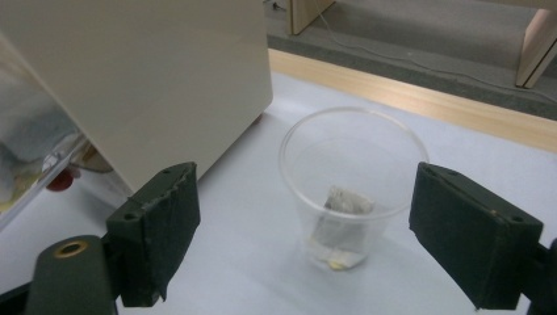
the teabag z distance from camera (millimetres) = 134
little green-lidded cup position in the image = Can't see any little green-lidded cup
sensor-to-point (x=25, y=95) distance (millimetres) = 117
